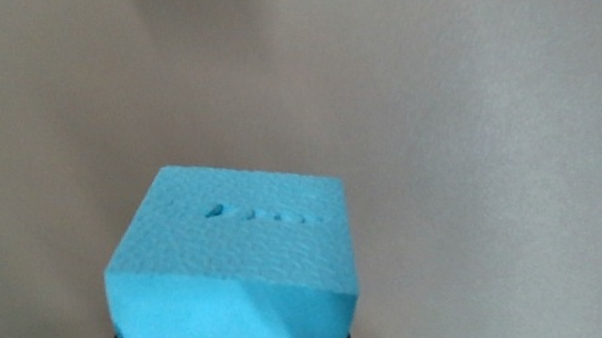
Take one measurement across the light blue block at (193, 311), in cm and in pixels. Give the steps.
Physical size ≈ 5.6 cm
Edges: (109, 304), (350, 324)
Apparent size = √((350 − 109)² + (324 − 304)²) = 242 px
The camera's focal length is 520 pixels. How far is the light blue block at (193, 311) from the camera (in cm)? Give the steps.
Depth = focal length × physical size ÷ apparent size = 520 × 5.6 ÷ 242 = 12.0 cm
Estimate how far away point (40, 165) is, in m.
0.347
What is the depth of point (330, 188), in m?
0.159
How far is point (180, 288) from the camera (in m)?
0.116
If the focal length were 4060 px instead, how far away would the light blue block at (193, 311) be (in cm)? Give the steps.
Depth = focal length × physical size ÷ apparent size = 4060 × 5.6 ÷ 242 = 94.0 cm
